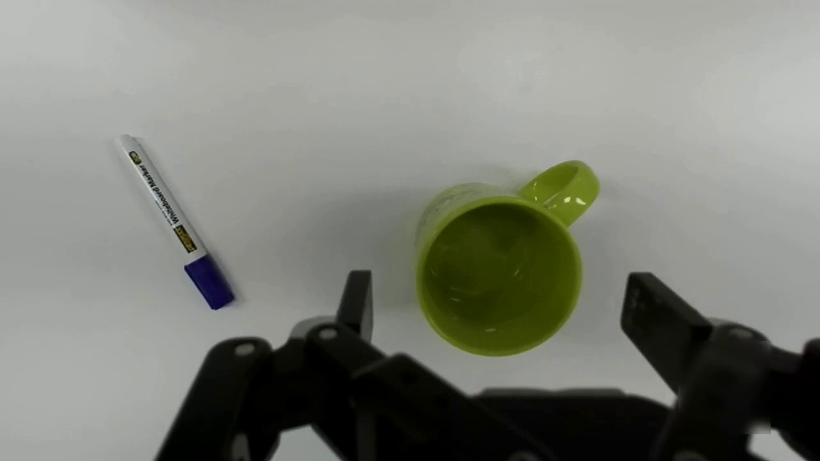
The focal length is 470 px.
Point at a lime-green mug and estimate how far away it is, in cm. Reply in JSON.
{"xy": [497, 275], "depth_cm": 33.5}
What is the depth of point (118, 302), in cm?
34.2
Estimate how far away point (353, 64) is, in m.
0.311
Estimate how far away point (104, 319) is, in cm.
34.4
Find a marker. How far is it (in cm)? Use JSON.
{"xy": [173, 218], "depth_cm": 33.0}
